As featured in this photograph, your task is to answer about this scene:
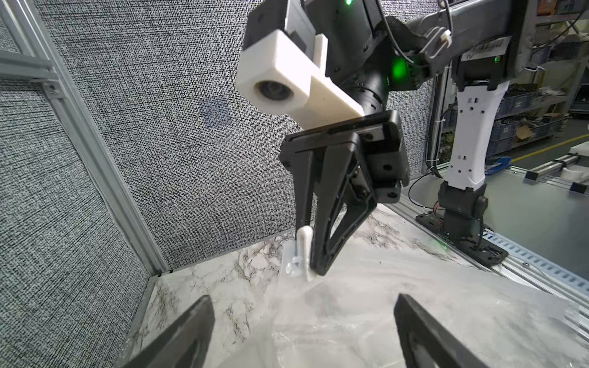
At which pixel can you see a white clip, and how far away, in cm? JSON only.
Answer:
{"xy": [306, 249], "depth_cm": 12.8}

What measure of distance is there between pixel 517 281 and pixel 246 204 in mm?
649

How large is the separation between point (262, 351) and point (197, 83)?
0.538m

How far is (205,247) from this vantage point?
63.0cm

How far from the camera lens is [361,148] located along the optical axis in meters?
0.145

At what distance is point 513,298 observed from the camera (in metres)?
0.378

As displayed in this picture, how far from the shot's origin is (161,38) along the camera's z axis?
432mm

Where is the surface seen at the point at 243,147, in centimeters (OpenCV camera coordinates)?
(-16.0, -10.3, 57.0)

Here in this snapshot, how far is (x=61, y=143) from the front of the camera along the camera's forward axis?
391 millimetres

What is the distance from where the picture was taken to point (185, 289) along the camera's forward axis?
477 millimetres

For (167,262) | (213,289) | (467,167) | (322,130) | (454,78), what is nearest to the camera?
(322,130)

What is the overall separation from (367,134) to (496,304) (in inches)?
17.71

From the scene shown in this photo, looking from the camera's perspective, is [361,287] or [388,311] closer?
[388,311]

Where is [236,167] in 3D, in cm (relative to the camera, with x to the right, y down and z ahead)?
(-18.2, -5.3, 58.1)

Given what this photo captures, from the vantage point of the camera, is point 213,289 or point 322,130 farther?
point 213,289

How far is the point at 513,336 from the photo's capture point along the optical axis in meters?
0.328

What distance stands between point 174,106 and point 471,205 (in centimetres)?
69.5

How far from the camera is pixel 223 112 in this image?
52.1cm
